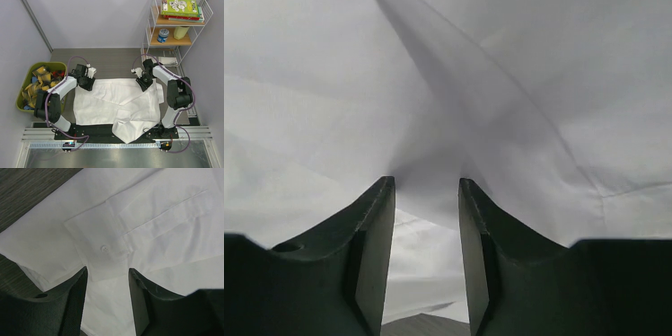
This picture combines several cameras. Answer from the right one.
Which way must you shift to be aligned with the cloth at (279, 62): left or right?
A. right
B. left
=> B.
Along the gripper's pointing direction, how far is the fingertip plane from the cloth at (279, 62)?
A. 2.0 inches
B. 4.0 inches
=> A.
